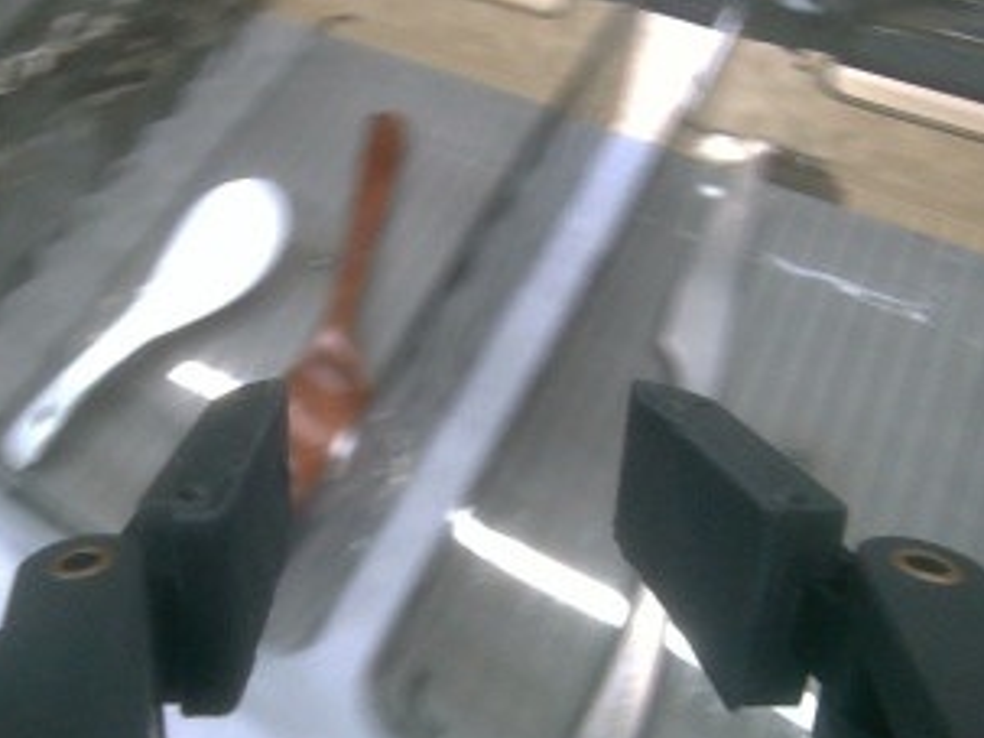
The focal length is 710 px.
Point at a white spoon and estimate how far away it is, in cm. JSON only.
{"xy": [219, 258], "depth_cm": 26.3}
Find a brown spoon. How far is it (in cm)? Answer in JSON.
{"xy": [329, 382], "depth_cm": 23.8}
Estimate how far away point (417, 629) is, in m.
0.22
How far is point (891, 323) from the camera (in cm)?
24.6
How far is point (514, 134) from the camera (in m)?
0.30
